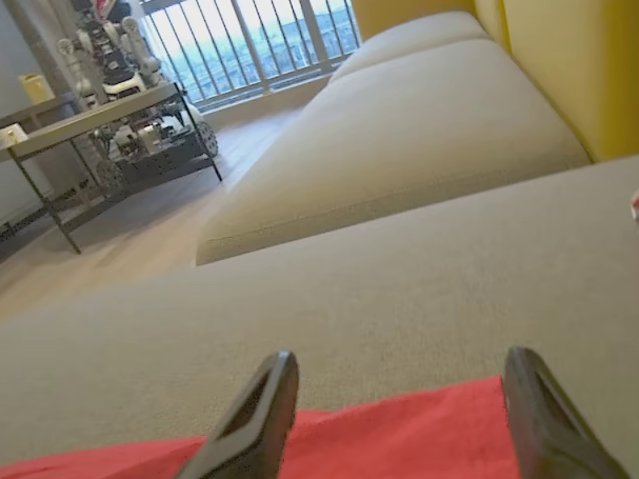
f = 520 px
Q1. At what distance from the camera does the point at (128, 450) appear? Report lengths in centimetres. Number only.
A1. 27.8

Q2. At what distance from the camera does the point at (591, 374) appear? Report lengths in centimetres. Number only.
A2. 21.7

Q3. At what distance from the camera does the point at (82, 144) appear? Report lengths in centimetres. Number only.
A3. 299.4

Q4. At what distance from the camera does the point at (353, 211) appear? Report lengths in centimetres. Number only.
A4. 68.1

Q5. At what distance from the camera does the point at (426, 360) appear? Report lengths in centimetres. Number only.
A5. 26.4

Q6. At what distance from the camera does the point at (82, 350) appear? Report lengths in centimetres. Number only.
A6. 44.0

